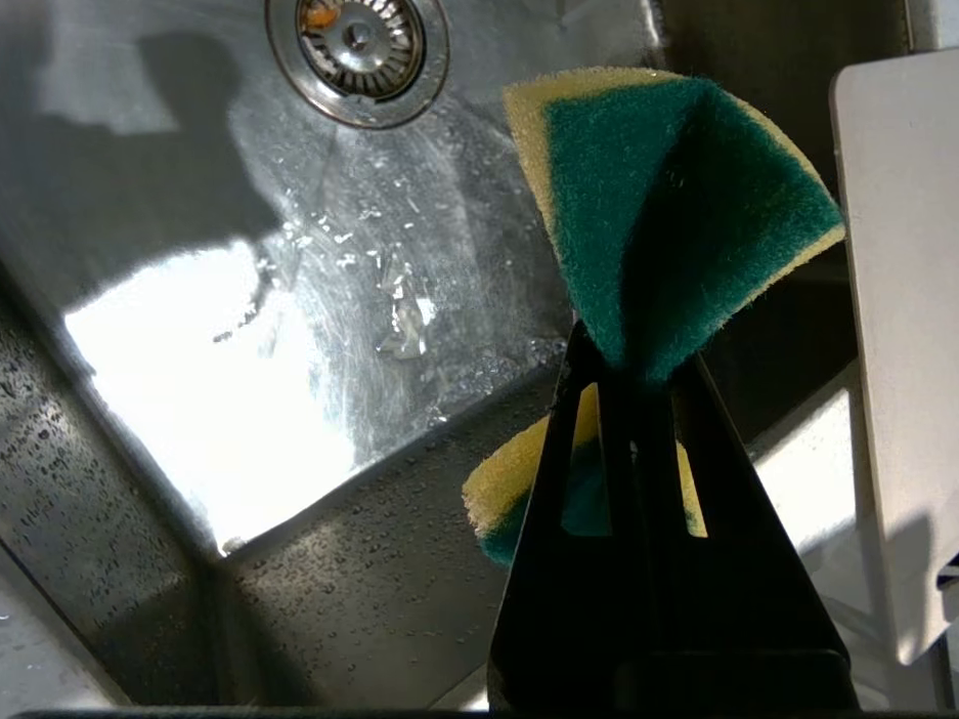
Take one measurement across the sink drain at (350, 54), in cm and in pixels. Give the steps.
True size ≈ 11.1 cm
Opposite edges: (275, 54), (447, 54)
Size in the image = 447 - 275 = 172 px
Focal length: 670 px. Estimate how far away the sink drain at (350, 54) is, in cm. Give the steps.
Depth = focal length × true size / size in the image = 670 × 11.1 / 172 = 43.2 cm
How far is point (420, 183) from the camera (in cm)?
45.7
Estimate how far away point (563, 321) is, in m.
0.535
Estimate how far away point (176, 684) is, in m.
0.264
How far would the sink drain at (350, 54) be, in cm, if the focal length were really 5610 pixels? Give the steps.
Depth = focal length × true size / size in the image = 5610 × 11.1 / 172 = 362.0 cm
